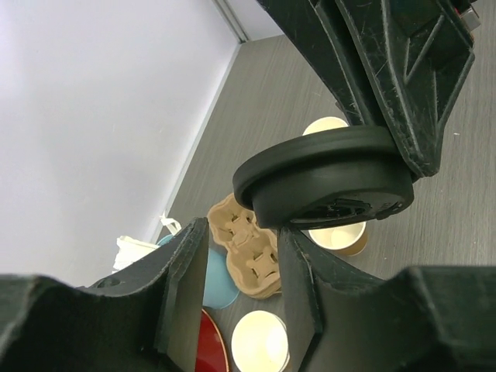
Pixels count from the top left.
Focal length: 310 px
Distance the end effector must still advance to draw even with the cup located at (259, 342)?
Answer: Approximately 2.3 cm
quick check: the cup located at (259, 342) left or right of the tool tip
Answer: Right
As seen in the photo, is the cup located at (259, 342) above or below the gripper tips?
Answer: Below
